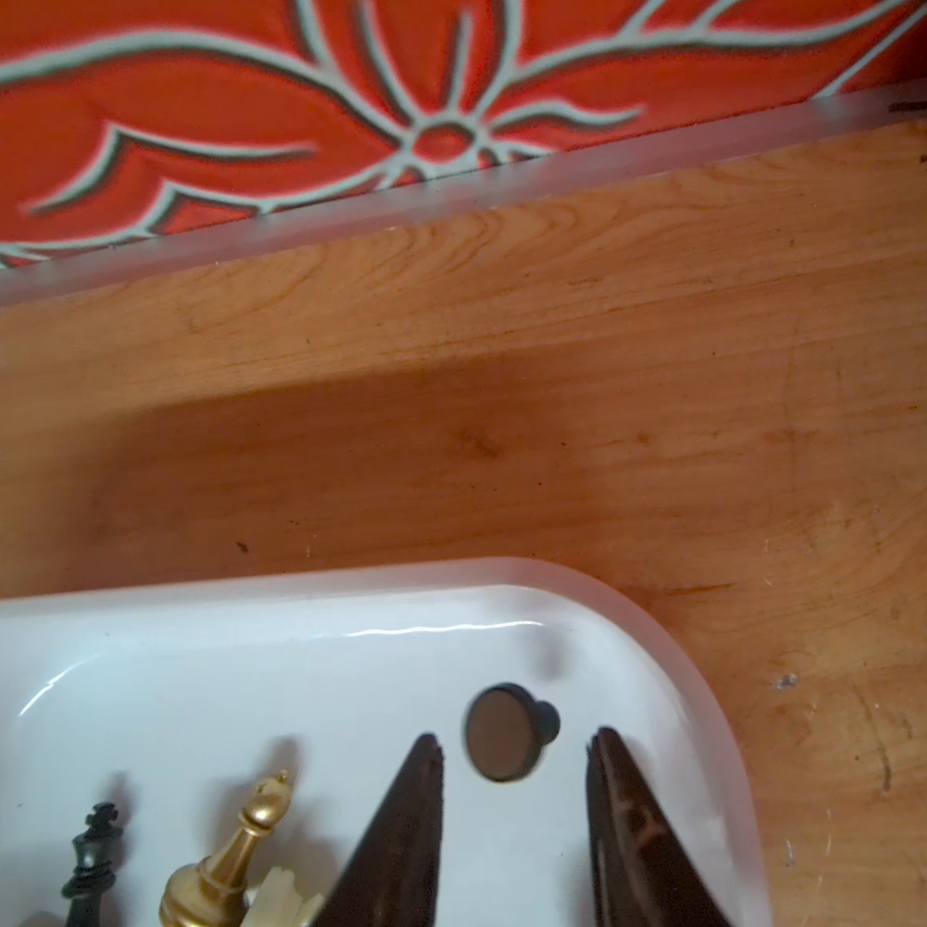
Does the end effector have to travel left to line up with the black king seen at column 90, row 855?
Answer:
yes
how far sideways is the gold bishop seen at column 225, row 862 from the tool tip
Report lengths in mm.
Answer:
left: 88 millimeters
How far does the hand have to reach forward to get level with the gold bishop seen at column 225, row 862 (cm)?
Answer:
2.7 centimeters
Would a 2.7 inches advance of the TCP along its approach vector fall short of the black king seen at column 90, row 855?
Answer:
no
